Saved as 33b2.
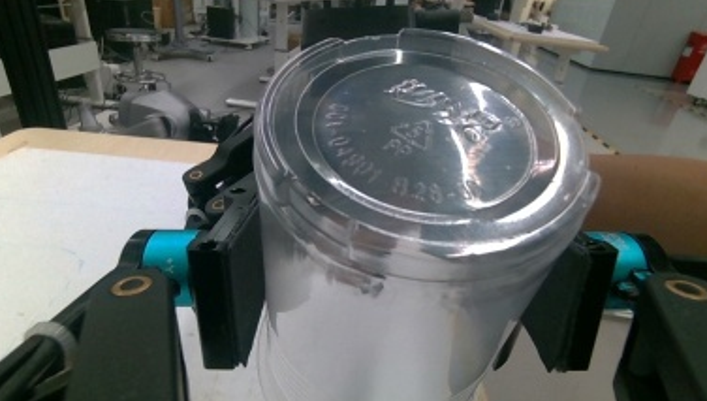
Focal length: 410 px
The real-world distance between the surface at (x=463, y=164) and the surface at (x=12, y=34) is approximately 1417 mm.
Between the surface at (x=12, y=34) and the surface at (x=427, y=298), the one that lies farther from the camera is the surface at (x=12, y=34).
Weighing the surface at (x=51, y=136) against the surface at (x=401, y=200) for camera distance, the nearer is the surface at (x=401, y=200).
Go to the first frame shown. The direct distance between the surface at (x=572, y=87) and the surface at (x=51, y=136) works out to 4891 mm.
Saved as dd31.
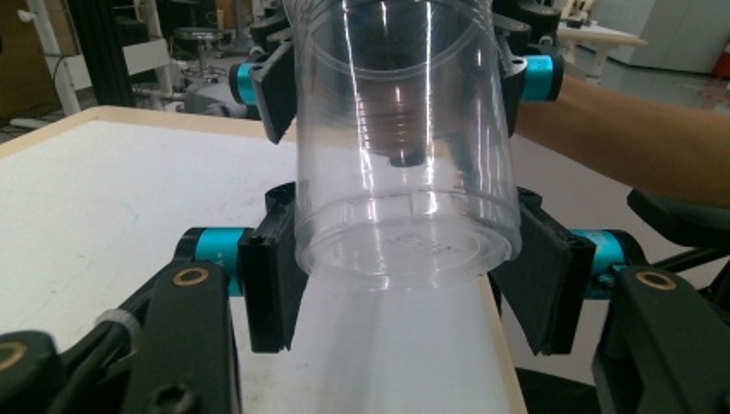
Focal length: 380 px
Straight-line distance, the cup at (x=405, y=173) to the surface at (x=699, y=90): 5395 mm.
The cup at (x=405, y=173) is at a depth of 78 mm.
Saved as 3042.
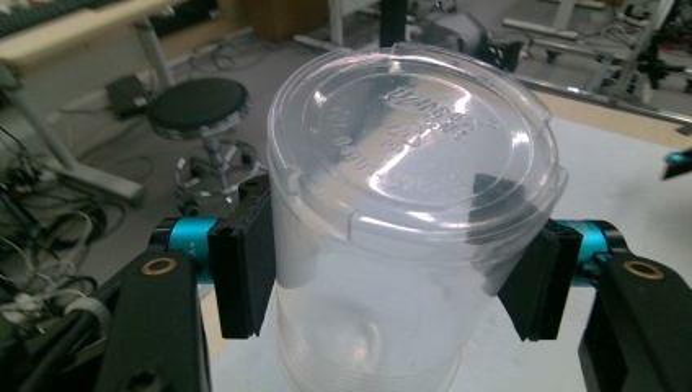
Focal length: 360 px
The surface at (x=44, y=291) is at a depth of 1110 mm.
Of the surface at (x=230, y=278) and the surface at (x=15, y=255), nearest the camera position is the surface at (x=230, y=278).
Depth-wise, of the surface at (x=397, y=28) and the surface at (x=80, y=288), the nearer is the surface at (x=80, y=288).
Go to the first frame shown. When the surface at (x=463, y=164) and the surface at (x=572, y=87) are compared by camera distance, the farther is the surface at (x=572, y=87).
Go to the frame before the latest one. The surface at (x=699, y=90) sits 3949 mm from the camera.
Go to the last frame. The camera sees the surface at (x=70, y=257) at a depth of 1210 mm.
